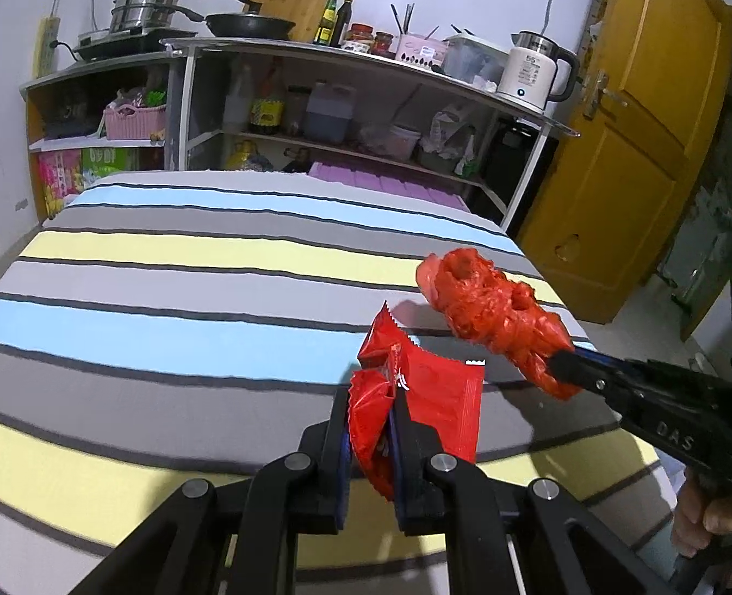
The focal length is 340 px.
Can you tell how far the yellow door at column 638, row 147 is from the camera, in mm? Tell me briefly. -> I'd estimate 832 millimeters.
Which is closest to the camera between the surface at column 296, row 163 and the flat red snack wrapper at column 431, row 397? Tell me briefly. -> The flat red snack wrapper at column 431, row 397 is nearer.
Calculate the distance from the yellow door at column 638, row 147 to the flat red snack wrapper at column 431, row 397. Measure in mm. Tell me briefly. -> Roughly 1333 millimeters.
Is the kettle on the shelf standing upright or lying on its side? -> Standing upright
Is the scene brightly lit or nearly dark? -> Brightly lit
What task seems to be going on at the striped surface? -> Grippers are picking up red wrappers from the striped surface.
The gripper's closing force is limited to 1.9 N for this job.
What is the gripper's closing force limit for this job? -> 1.9 N
